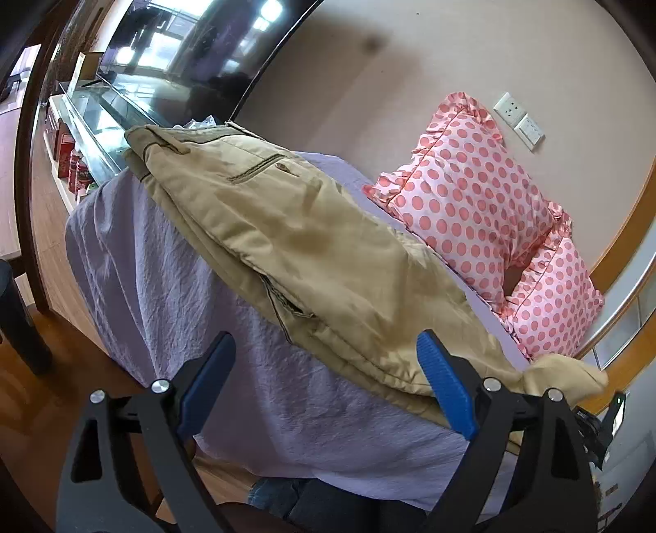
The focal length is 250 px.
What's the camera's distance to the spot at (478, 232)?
49.4 cm
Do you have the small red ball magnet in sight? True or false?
False
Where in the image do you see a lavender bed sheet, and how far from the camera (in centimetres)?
(172, 287), 15.5 cm
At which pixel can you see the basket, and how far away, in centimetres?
No basket visible
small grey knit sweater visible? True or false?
False
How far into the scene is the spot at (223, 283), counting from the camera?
14.8 cm
